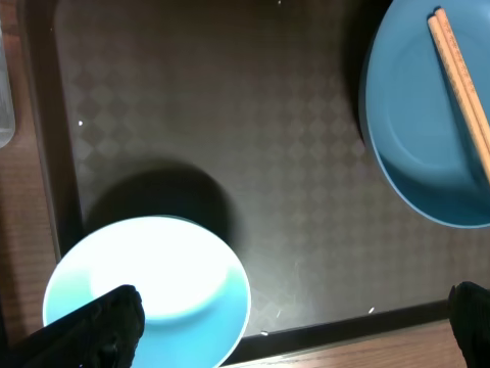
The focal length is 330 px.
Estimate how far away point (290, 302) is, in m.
0.280
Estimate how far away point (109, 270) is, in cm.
23.3
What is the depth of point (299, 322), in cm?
28.5
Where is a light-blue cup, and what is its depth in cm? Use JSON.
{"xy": [155, 254], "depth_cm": 24.0}
